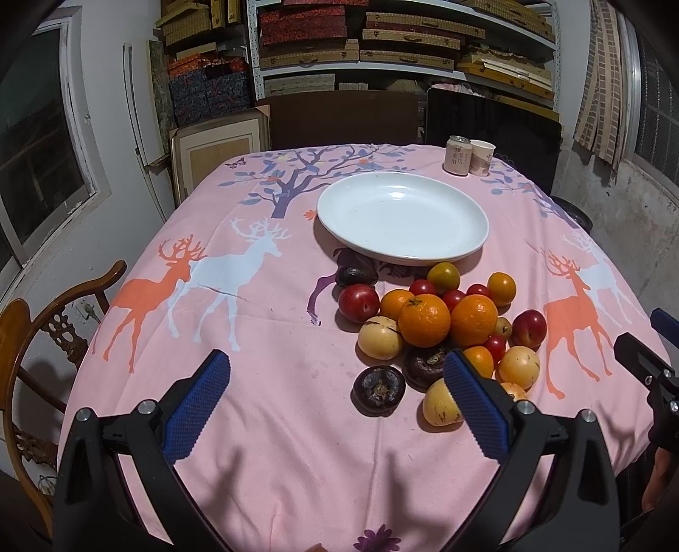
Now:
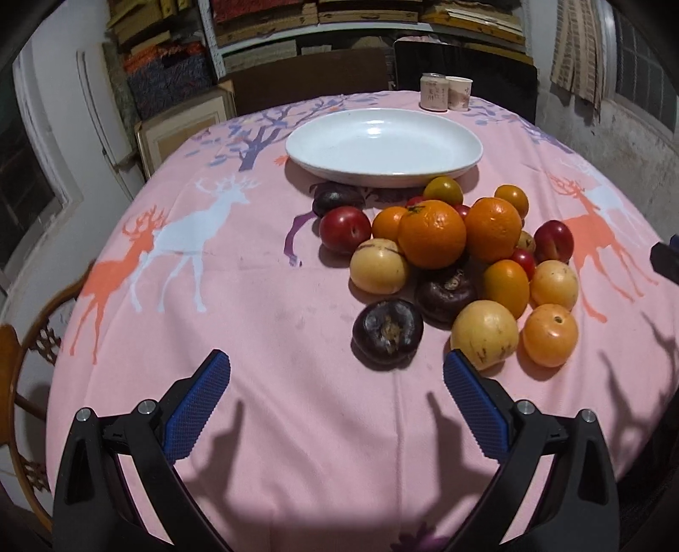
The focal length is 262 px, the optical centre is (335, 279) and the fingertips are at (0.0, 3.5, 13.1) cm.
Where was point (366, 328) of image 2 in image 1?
[363, 386]
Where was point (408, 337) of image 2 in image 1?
[392, 396]
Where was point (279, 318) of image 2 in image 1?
[299, 367]
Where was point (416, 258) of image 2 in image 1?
[408, 338]
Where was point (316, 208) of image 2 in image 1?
[338, 279]
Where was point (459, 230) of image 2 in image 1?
[444, 323]
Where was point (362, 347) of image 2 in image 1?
[358, 398]
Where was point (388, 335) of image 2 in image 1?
[378, 393]
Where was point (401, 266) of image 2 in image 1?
[397, 342]
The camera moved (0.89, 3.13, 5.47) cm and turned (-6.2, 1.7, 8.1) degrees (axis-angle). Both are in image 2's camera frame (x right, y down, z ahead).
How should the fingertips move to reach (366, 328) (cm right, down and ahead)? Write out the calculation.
Match in image 1: (363, 386)
Lens distortion: too large to triangulate
Depth by eye ≈ 14.4 cm
Right of the camera = (x − centre x) × depth ÷ focal length = (366 − 335) × 14.4 ÷ 262 = 1.7 cm
Down from the camera = (y − centre y) × depth ÷ focal length = (328 − 279) × 14.4 ÷ 262 = 2.7 cm
From the fingertips = (right, down, depth) − fingertips = (1.7, 2.7, 14.4) − (0.0, 3.5, 13.1) = (1.7, -0.8, 1.3) cm
Would closing now pinch that exact spot? maybe
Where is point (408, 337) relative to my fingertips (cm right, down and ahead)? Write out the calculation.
Match in image 1: (392, 396)
Lens distortion: too large to triangulate
Depth by eye ≈ 13.9 cm
Right of the camera ≈ 4.0 cm
Down from the camera ≈ 3.2 cm
From the fingertips = (right, down, depth) − fingertips = (4.0, 3.2, 13.9) − (0.0, 3.5, 13.1) = (4.0, -0.3, 0.8) cm
Would closing now pinch that exact spot? maybe
